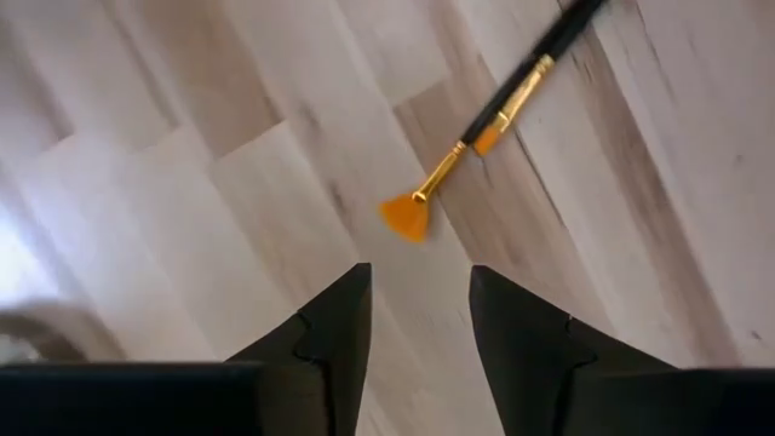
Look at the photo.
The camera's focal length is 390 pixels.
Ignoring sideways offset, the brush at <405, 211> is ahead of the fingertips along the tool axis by seventy-three millimetres.
